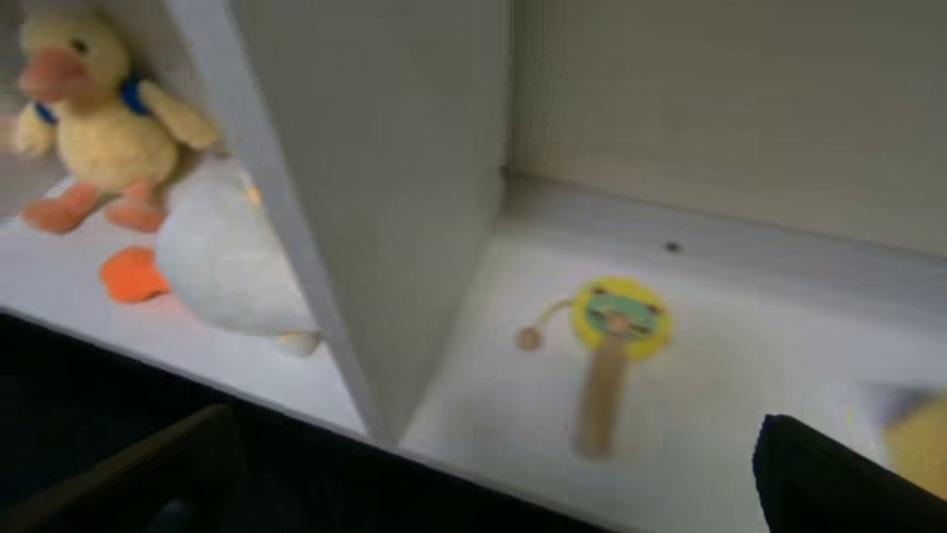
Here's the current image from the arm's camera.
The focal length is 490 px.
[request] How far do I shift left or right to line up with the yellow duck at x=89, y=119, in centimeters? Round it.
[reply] The left-right offset of the yellow duck at x=89, y=119 with respect to the end effector is 24 centimeters left.
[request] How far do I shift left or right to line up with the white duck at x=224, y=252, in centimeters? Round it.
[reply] The left-right offset of the white duck at x=224, y=252 with respect to the end effector is 11 centimeters left.
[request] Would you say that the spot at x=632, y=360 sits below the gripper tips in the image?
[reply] No.
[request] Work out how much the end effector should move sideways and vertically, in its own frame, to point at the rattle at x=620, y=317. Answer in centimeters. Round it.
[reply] The sideways and vertical offset from the gripper's axis to the rattle at x=620, y=317 is 8 centimeters right and 7 centimeters down.
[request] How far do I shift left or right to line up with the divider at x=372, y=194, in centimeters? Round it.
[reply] The left-right offset of the divider at x=372, y=194 with respect to the end effector is 3 centimeters left.
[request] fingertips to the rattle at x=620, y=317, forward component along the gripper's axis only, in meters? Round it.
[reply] Measured along the approach axis, the fingertips are short of the rattle at x=620, y=317 by 0.14 meters.
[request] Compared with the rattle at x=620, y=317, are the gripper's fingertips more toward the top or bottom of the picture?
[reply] The gripper's fingertips are nearer the bottom of the picture than the rattle at x=620, y=317.
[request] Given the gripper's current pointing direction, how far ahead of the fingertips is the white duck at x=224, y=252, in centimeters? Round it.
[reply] The white duck at x=224, y=252 lies ahead of the gripper tips, along the gripper axis, by 12 centimeters.
